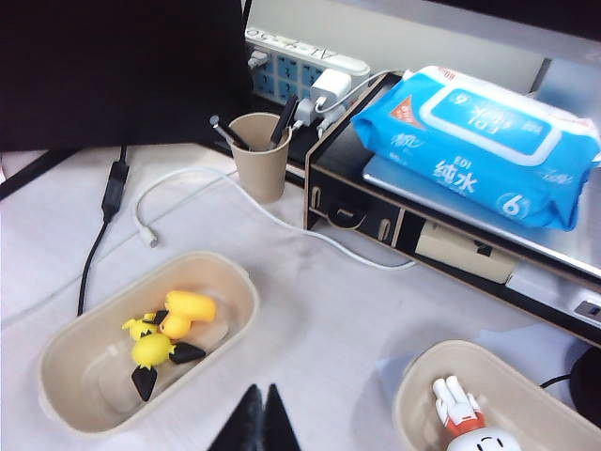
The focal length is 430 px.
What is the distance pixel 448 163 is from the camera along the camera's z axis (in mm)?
374

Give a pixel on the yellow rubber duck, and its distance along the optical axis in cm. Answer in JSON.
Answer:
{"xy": [186, 313], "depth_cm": 40.3}

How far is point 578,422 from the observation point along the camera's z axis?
333mm

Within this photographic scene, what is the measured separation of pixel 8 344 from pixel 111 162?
270mm

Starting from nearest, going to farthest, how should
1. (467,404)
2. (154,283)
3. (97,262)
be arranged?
(467,404)
(154,283)
(97,262)

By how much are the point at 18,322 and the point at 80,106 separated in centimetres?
24.5

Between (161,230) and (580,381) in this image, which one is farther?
(161,230)

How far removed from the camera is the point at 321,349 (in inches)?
16.52

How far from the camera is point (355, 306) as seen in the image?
17.78 inches

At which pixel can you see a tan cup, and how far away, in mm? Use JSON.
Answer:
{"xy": [260, 155], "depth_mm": 472}

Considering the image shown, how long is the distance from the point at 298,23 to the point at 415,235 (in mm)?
375

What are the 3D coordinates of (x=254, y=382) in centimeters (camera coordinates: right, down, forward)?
(-4.7, 14.7, 39.6)

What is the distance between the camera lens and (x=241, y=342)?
422mm

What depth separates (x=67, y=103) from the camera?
0.491 metres

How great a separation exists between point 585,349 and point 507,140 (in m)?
0.226

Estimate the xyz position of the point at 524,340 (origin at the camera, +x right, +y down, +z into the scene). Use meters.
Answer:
(0.218, 0.116, 0.429)

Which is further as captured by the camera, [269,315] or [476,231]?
[269,315]

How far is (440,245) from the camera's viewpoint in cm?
42.0

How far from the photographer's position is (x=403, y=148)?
1.292 feet

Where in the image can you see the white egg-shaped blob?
(485, 442)
